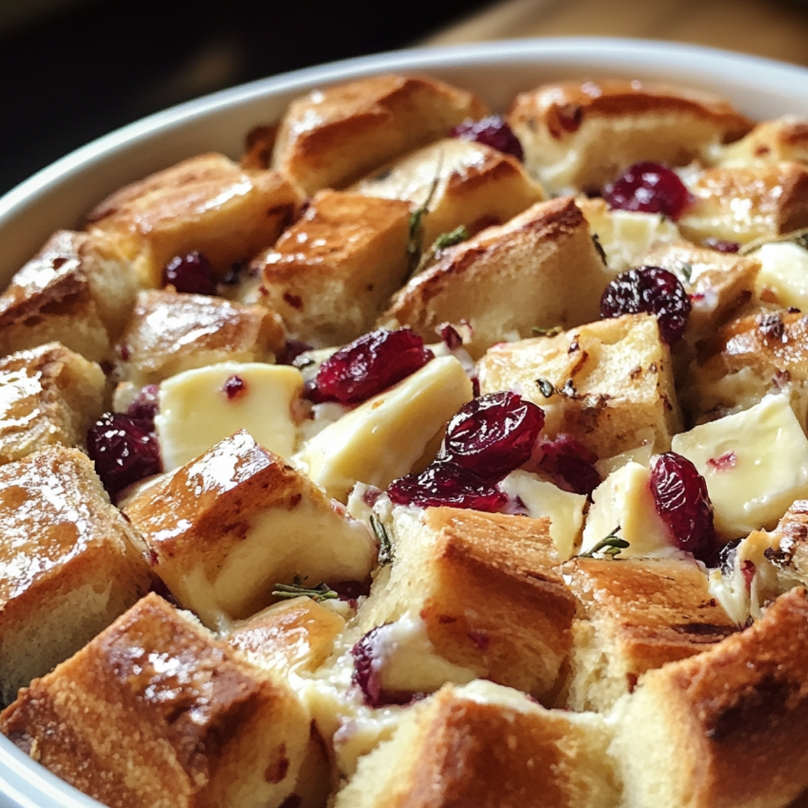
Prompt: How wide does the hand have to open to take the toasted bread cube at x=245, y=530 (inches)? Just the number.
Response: 1.4

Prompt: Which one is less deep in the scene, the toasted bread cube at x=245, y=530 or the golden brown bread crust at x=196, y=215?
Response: toasted bread cube

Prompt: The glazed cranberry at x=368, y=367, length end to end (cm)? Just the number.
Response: 1.9

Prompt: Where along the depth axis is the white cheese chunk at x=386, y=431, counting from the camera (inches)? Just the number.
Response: 8.2

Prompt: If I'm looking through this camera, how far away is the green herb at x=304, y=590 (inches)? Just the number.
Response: 7.6

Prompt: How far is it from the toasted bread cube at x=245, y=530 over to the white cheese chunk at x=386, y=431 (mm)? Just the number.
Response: 27

